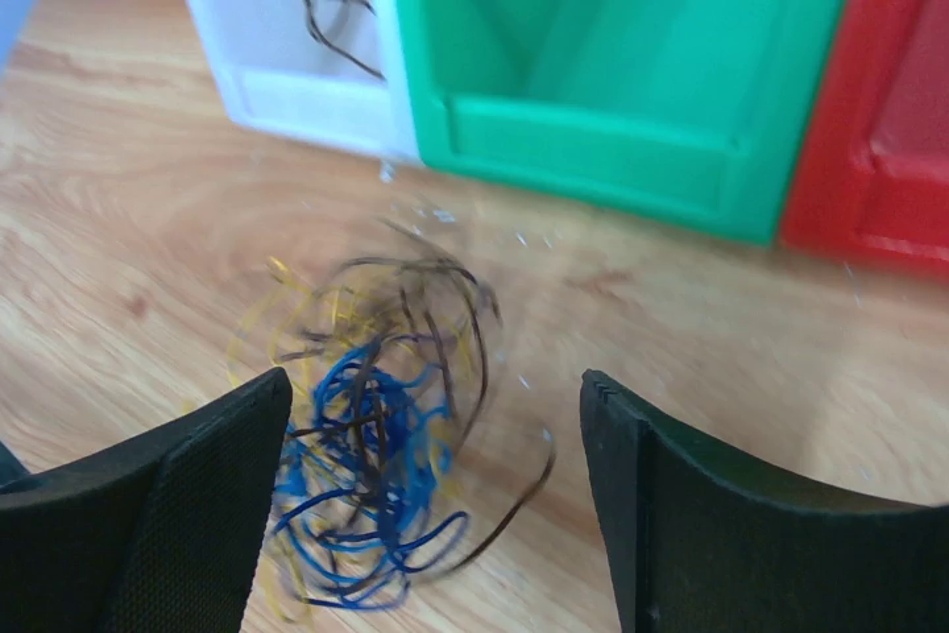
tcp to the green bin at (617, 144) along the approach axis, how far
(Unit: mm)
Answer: The axial distance from the jaws to the green bin at (617, 144) is 62 mm.
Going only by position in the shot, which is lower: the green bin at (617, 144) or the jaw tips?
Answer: In the shot, the jaw tips appear lower than the green bin at (617, 144).
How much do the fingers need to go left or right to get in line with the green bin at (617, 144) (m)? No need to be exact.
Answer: Measured left/right from the fingertips, the green bin at (617, 144) sits 0.05 m right.
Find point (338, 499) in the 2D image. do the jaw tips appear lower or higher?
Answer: In the 2D image, the jaw tips appear higher than point (338, 499).
